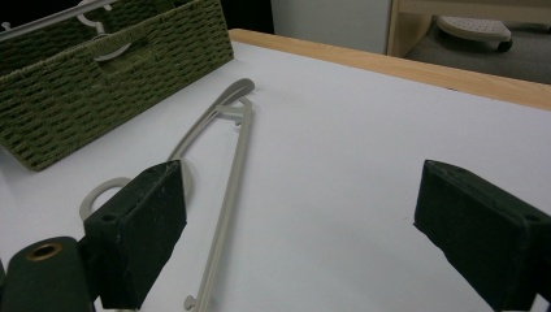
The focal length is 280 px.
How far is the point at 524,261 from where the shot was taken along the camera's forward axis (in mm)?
62

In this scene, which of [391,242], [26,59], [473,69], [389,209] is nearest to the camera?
[391,242]

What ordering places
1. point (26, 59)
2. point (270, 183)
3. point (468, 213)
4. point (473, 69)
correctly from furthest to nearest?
point (473, 69) > point (26, 59) > point (270, 183) > point (468, 213)

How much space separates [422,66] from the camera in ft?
1.48

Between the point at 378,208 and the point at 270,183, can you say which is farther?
the point at 270,183

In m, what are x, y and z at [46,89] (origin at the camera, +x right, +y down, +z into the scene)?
(-0.288, -0.086, 0.353)

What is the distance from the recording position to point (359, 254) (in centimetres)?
23.3

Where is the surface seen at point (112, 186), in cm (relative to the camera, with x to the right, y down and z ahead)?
(-19.5, 3.6, 33.8)

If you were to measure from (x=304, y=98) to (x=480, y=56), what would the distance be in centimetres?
153.2

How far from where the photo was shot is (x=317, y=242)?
24.6 cm

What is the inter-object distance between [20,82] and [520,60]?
1.87 meters

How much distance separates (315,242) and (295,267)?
0.03 meters

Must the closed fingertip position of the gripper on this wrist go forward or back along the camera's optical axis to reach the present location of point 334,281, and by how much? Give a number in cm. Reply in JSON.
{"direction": "forward", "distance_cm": 10.8}

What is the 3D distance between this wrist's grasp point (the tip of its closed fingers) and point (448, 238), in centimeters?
5.4

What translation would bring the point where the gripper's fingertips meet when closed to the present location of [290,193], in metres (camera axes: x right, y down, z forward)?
(0.008, 0.029, 0.178)

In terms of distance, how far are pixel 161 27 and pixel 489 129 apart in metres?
0.46

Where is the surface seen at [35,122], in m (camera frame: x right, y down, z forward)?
(-0.306, -0.044, 0.359)

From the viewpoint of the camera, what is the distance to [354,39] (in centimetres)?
148.4

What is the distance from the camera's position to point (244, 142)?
0.34m

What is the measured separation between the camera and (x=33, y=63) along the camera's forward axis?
52.4 centimetres

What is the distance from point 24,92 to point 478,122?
1.770 feet

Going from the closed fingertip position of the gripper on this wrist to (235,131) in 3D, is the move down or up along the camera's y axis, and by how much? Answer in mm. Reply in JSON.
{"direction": "up", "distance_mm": 41}

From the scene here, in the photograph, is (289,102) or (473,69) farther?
(473,69)

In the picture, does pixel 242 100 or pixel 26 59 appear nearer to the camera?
pixel 242 100

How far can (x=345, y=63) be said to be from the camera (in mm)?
497

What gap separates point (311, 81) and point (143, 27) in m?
0.26

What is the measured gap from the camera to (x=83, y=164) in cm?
38.0
